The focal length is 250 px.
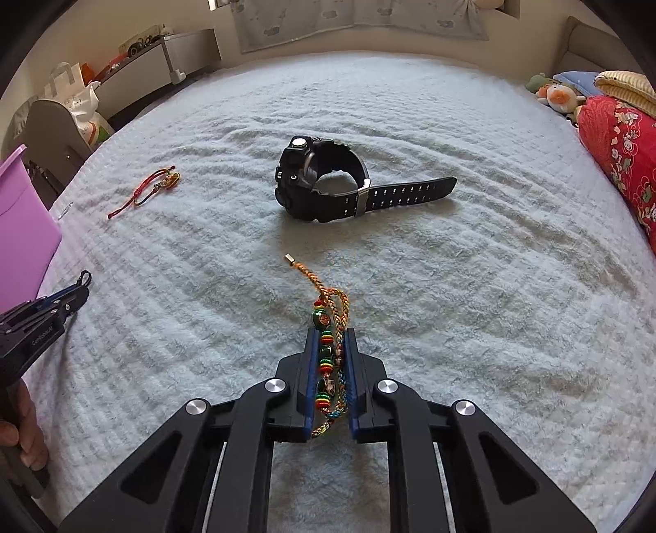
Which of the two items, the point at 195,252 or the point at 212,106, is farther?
the point at 212,106

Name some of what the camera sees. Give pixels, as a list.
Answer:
- black wristwatch (315,180)
- red patterned pillow (623,144)

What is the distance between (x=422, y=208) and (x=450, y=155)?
10.4 cm

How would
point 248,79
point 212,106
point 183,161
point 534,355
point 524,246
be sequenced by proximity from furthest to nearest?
point 248,79
point 212,106
point 183,161
point 524,246
point 534,355

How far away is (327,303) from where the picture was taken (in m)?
0.126

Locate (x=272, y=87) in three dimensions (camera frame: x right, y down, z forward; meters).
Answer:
(-0.119, -0.401, 0.404)

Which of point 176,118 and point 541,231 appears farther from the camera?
point 176,118

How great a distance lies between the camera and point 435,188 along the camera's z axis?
0.168 meters

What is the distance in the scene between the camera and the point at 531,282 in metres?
0.129

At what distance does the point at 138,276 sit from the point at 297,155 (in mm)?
152

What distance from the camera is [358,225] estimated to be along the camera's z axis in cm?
16.4

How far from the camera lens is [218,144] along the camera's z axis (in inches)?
10.32

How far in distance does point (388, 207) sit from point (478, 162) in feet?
0.447

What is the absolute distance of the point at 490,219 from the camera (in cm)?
16.1

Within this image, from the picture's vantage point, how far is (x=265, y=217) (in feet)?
0.577

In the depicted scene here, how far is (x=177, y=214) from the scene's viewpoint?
0.191 m

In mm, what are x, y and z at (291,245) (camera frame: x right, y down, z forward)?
(-24, -22, 159)

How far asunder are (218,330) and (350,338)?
75 millimetres
